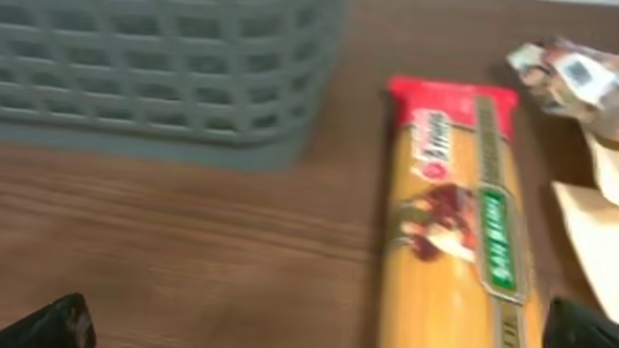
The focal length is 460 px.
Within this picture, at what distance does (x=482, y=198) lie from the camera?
0.276 m

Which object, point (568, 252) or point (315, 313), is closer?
point (315, 313)

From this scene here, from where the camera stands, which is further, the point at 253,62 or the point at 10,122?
the point at 10,122

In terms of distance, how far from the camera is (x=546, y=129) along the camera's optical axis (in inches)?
14.47

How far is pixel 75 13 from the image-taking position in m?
0.244

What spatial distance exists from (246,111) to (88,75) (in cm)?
9.9

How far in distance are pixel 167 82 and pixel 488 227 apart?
205 millimetres

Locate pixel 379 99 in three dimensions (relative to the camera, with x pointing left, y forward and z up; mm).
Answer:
(-62, 400, 65)

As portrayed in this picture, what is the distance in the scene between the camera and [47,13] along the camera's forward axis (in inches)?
9.72

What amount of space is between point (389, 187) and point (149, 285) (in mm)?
169

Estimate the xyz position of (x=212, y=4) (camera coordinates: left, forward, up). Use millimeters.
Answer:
(48, 224, 84)

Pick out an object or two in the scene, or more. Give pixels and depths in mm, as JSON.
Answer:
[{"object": "long spaghetti pack", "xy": [452, 252], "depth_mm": 245}]

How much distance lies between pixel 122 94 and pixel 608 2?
1.869 ft

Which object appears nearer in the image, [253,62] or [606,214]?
[253,62]

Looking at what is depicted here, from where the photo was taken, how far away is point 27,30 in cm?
25.7

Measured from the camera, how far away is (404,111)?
0.346m

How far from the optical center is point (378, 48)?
46.2cm

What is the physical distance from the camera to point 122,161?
1.132 ft
